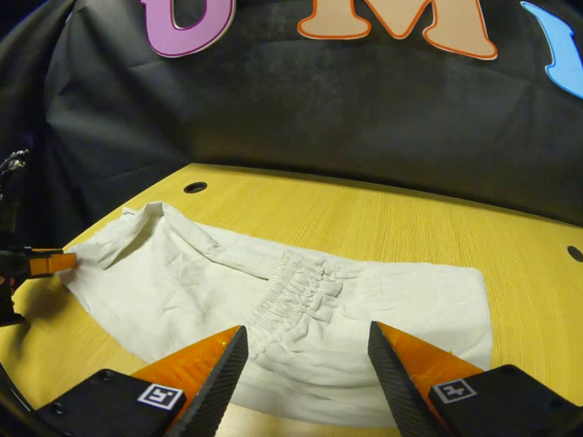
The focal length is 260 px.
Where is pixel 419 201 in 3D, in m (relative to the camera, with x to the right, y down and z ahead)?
(0.264, -0.040, 0.476)

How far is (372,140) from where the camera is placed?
45.2 centimetres

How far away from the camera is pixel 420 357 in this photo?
0.300 feet

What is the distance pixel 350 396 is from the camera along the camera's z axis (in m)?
0.153

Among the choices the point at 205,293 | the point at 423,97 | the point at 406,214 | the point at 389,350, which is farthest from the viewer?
the point at 406,214

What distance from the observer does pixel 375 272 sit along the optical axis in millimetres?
282

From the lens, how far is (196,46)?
0.386 m

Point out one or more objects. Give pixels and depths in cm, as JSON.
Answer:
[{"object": "yellow wooden table", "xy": [429, 235], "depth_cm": 38.3}, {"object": "black cloth wall", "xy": [350, 124], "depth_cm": 44.3}]

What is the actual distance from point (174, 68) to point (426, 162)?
0.594 metres

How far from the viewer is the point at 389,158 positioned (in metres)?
0.466

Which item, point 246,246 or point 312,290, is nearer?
point 312,290

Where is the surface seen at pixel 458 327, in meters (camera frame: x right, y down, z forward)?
(0.164, 0.121, 0.190)

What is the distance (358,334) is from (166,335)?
0.202m

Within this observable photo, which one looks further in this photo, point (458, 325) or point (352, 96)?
point (352, 96)

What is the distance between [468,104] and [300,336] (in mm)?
477

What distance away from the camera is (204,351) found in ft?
0.350

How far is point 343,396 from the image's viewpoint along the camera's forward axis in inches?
6.10

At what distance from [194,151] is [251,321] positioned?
1.814 ft
